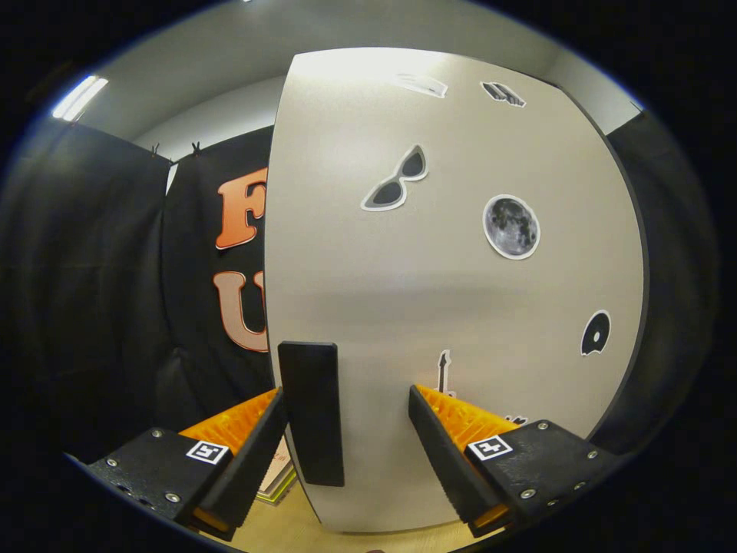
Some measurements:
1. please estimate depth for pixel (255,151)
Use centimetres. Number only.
86.9
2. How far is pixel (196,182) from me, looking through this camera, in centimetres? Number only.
88.8
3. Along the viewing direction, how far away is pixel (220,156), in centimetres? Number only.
89.3
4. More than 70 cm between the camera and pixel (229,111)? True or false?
True.
